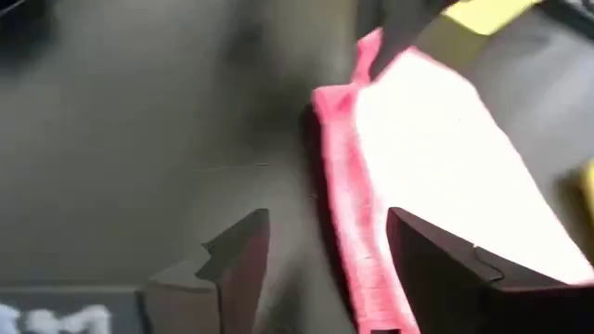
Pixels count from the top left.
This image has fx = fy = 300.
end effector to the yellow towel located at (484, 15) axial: 9 inches
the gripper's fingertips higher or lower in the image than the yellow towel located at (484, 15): Lower
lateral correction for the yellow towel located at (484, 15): Right
